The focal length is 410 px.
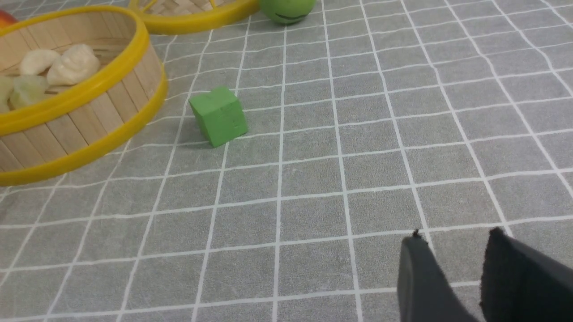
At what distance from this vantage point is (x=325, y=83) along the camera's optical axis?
412 mm

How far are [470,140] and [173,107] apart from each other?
285mm

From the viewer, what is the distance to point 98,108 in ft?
1.177

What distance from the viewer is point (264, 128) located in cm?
37.3

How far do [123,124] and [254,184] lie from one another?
0.499 ft

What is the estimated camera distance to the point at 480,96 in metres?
0.358

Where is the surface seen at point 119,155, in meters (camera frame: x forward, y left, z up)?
(0.376, 0.161, 0.012)

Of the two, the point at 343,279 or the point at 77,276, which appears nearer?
the point at 343,279

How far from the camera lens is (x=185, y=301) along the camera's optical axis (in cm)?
25.5

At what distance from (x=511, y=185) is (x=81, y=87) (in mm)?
345

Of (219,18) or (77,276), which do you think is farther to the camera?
(219,18)

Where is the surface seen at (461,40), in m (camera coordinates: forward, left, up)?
(0.431, -0.176, 0.136)

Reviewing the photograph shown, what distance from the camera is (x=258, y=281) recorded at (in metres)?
0.257

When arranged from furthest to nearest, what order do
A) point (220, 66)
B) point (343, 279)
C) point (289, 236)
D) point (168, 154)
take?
point (220, 66)
point (168, 154)
point (289, 236)
point (343, 279)

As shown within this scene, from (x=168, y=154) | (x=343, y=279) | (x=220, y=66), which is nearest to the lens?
(x=343, y=279)

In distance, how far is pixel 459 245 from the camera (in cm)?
25.4

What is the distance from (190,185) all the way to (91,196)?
8.5 centimetres

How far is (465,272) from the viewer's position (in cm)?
24.0

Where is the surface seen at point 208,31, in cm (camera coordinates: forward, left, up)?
(55.0, 11.7, 18.6)

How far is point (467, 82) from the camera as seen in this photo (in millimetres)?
375

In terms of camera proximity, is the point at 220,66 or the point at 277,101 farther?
the point at 220,66

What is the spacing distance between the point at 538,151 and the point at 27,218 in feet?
1.320

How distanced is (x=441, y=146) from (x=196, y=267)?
8.06 inches
